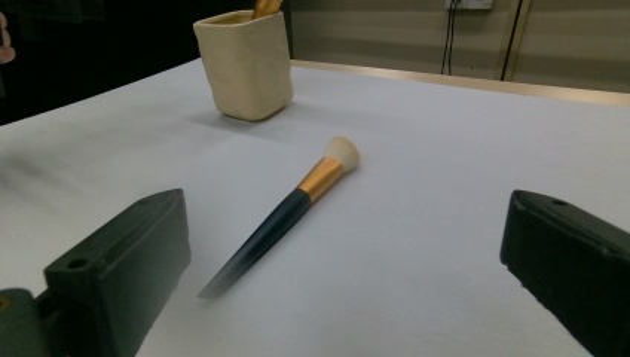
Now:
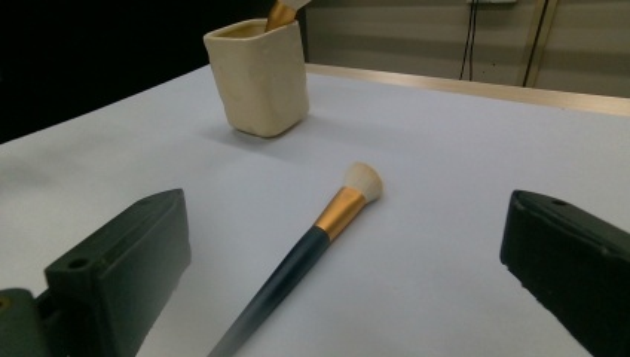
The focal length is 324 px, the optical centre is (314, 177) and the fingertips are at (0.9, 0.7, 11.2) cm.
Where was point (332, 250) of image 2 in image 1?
[313, 211]
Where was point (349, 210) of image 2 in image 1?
[330, 176]
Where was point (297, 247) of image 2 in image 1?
[281, 207]
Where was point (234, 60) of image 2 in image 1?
[221, 45]
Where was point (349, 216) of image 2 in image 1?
[329, 181]
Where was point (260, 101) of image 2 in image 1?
[247, 85]
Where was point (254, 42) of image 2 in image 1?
[241, 28]
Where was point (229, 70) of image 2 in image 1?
[217, 55]
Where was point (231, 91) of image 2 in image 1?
[218, 74]
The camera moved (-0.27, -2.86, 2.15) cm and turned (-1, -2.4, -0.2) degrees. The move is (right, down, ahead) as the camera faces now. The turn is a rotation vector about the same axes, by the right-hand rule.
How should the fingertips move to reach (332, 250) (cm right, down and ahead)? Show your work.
In image 1: (313, 211)
Lens distortion: small
Corrected for the turn = (313, 211) rotated by (1, 2.4, 0.2) degrees = (326, 205)
Shift in y = 205 - 250 = -45 px
Pixels from centre = 205 - 177 = 28 px
Depth = (focal length * move down - pixels from centre * move ahead) / shift = (324 * (-2.86) - 28 * 2.15) / (-45) = (-926.64 - 60.2) / (-45) = -986.84 / (-45) = 21.9 cm
Right of the camera = (x - centre x) * depth / focal length = (332 - 314) * 21.9 / 324 = 1.2 cm
Down from the camera = (y - centre y) * depth / focal length = (250 - 177) * 21.9 / 324 = 4.9 cm
From the fingertips = (right, down, depth) - fingertips = (1.2, 4.9, 21.9) - (0.9, 0.7, 11.2) = (0.3, 4.2, 10.7) cm
Between the fingers? no
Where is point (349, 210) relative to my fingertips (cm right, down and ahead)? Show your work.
In image 1: (330, 176)
Lens distortion: small
Corrected for the turn = (330, 176) rotated by (1, 2.4, 0.2) degrees = (344, 170)
Shift in y = 170 - 210 = -40 px
Pixels from centre = 170 - 177 = -7 px
Depth = (focal length * move down - pixels from centre * move ahead) / shift = (324 * (-2.86) - (-7) * 2.15) / (-40) = (-926.64 - (-15.05)) / (-40) = -911.59 / (-40) = 22.8 cm
Right of the camera = (x - centre x) * depth / focal length = (349 - 314) * 22.8 / 324 = 2.5 cm
Down from the camera = (y - centre y) * depth / focal length = (210 - 177) * 22.8 / 324 = 2.3 cm
From the fingertips = (right, down, depth) - fingertips = (2.5, 2.3, 22.8) - (0.9, 0.7, 11.2) = (1.6, 1.6, 11.6) cm
Between the fingers? no
